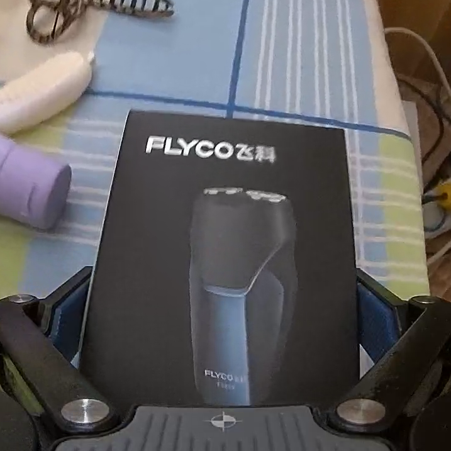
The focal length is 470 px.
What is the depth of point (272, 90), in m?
0.23
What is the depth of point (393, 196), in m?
0.21
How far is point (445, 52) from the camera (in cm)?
75.8
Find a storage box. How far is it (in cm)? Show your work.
Pixel: (222, 297)
Edge pixels: (96, 261), (354, 257)
Span in the image = √((354 − 96)² + (261 − 257)²) = 258 px
True span ≈ 7.0 cm
Depth = focal length × true span / span in the image = 470 × 7.0 / 258 = 12.8 cm
